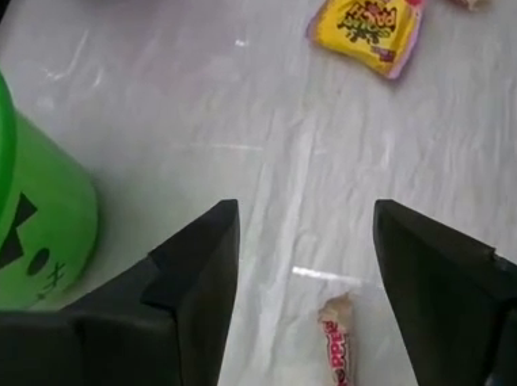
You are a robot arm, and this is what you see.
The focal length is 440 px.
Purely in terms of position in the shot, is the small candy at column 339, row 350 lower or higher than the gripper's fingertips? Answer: Lower.
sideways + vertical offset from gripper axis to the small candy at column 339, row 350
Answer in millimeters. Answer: 28 millimeters right, then 126 millimeters down.
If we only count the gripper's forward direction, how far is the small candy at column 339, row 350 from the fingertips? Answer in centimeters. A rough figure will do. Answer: Approx. 9 centimeters.
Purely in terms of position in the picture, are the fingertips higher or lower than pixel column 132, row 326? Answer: Higher.
